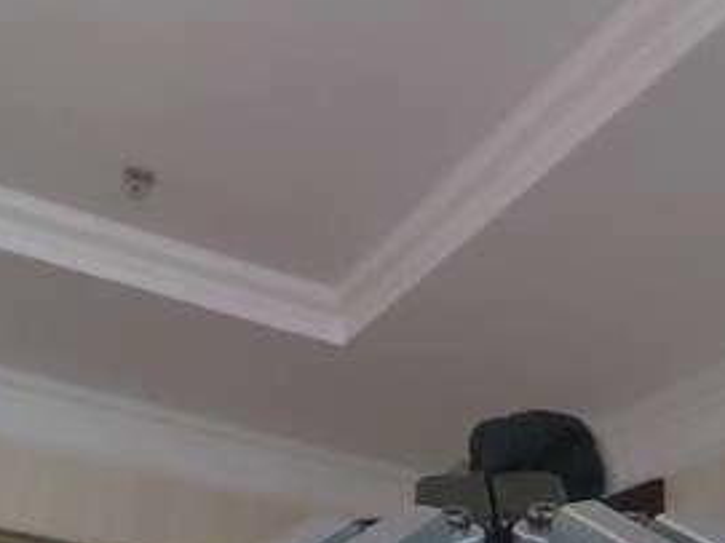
### Where along the depth axis is the spot at (70, 330), counting from the camera?
3.2 m

### Give the depth of the spot at (1, 172) relative to the camera.
2.7 m

### What's the as-the-crow-flies distance from the spot at (70, 330) to the spot at (266, 287)?
0.6 m

### Find the distance between the spot at (357, 290) and the camera.
3.0 m

### Say whether the spot at (624, 311) sits closer to the lens than the spot at (172, 94) does.
No

### Between the spot at (654, 156) and the spot at (624, 311), what's the distance?
0.7 m

